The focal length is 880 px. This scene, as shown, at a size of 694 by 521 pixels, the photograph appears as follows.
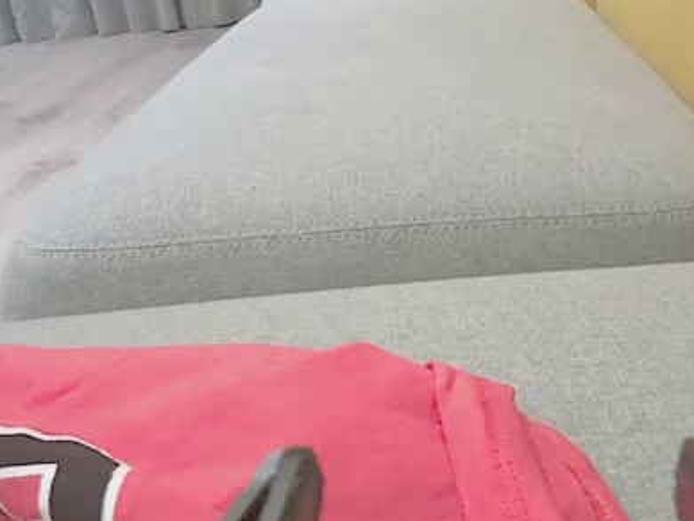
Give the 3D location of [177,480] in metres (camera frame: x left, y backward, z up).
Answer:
(0.040, -0.212, -0.052)

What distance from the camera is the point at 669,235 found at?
1.924 feet

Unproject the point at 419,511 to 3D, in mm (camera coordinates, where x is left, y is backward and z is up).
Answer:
(-18, -215, -62)

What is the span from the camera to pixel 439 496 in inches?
8.54

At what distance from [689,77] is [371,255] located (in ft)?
1.516

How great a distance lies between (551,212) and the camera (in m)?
0.590

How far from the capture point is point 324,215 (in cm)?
61.5

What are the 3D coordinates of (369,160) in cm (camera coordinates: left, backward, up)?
(-1.8, -65.5, 7.0)

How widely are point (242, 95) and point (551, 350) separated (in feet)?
1.832

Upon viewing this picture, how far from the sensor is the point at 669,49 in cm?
97.1

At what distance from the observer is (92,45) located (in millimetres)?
3478

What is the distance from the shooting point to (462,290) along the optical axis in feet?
1.327

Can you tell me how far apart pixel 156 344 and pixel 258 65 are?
61.5 centimetres

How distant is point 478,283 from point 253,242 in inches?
9.20

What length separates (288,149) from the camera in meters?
0.683

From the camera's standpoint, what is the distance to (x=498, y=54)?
913 mm

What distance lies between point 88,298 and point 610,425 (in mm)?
430

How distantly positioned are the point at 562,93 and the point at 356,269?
0.905ft
